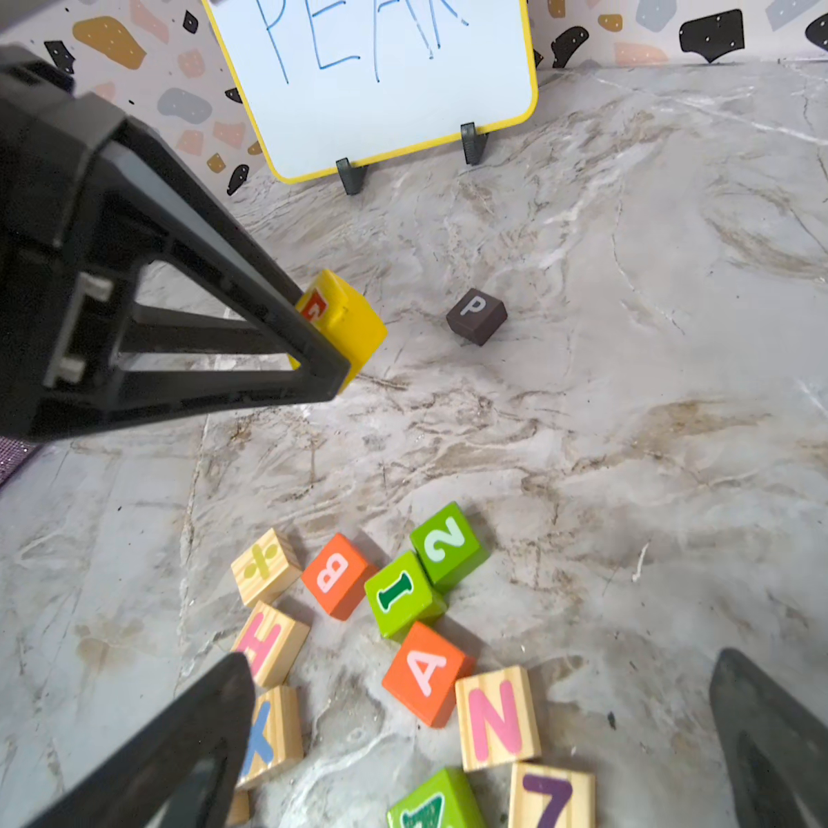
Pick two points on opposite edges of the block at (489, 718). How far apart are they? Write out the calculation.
True span ≈ 3.1 cm
Edges: (460, 724), (534, 711)
Apparent span = √((534 - 460)² + (724 - 711)²) = 75 px
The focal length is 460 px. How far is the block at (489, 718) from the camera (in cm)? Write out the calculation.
Depth = focal length × true span / apparent span = 460 × 3.1 / 75 = 19.0 cm
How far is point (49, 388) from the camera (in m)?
0.098
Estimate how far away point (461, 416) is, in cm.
29.0
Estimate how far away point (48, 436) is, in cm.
10.5
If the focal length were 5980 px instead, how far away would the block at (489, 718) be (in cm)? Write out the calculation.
Depth = focal length × true span / apparent span = 5980 × 3.1 / 75 = 247.2 cm
